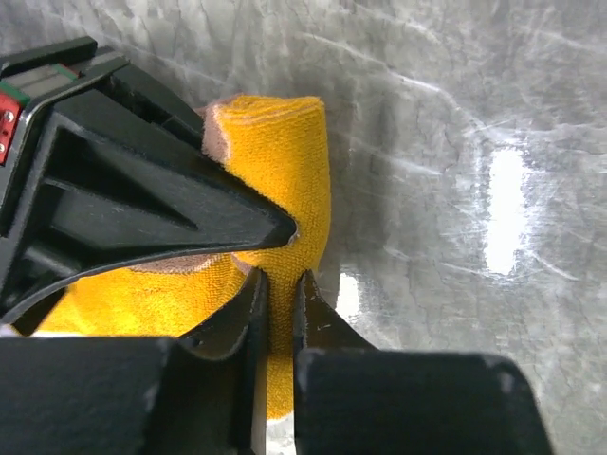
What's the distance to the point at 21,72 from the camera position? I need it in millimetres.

around 99 mm

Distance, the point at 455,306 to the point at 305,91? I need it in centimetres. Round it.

around 11 cm

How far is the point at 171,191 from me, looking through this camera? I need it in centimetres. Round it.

around 12 cm

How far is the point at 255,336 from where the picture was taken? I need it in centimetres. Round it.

around 9 cm

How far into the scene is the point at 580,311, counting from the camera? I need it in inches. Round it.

around 6 in

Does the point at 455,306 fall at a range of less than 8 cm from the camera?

no

